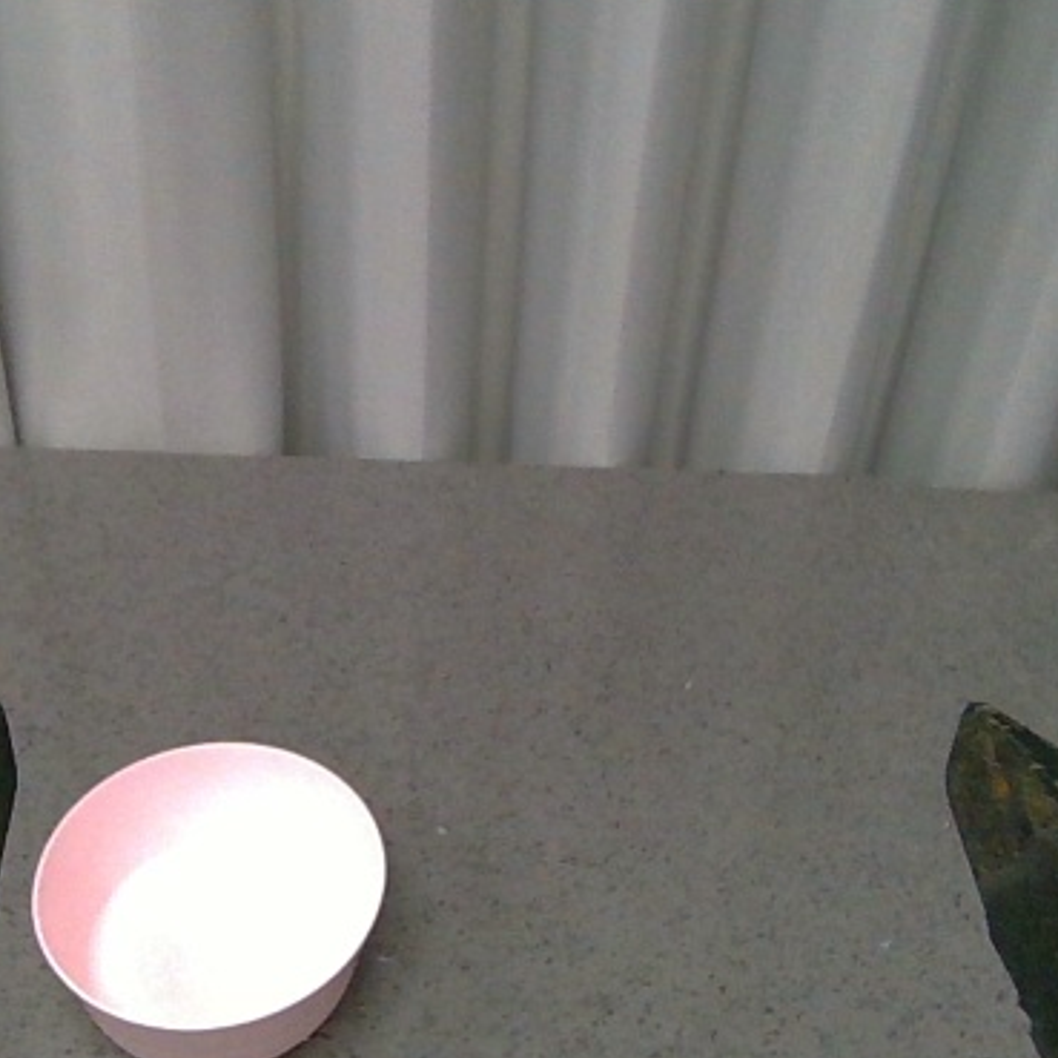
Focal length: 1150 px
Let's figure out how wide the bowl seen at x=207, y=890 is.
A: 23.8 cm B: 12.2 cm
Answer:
B
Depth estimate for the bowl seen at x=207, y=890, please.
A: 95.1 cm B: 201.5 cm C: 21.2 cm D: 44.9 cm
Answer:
D
